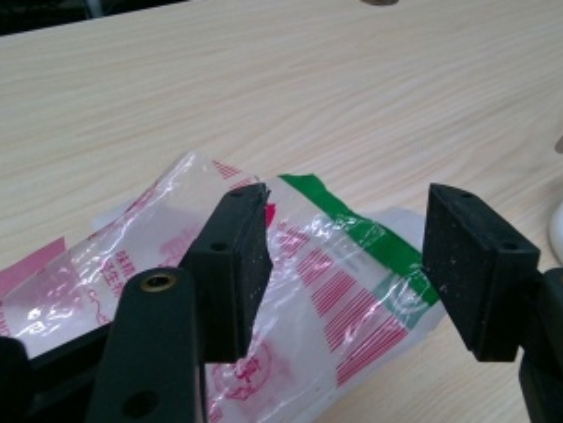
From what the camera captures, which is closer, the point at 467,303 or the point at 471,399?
the point at 467,303

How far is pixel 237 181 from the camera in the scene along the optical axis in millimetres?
175

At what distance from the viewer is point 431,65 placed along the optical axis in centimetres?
35.6

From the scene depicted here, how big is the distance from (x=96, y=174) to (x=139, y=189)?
32mm

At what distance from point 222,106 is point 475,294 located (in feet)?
0.888

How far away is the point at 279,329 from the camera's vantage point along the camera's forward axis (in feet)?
0.453

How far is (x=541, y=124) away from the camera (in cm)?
29.9

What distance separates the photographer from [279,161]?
0.274 meters

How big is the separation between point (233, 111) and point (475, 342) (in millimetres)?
265

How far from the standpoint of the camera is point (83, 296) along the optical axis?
0.146 metres

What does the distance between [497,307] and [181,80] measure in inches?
12.56

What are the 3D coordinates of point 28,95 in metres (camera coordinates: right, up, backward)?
(-0.192, 0.089, -0.326)

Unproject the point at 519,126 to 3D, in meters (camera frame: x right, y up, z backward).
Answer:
(0.188, 0.067, -0.298)

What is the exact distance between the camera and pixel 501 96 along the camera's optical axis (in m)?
0.324

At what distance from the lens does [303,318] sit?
137mm

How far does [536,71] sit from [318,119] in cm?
22.4

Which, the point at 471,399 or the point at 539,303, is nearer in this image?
the point at 539,303

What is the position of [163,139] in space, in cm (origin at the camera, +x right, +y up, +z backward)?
(-8.2, 5.0, -29.1)

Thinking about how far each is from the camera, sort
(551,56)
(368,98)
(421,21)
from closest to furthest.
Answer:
(368,98), (551,56), (421,21)

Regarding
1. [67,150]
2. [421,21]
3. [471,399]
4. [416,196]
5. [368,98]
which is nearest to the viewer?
[471,399]

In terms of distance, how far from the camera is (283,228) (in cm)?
15.6

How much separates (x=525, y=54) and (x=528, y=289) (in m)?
0.396

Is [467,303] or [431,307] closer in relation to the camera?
[467,303]
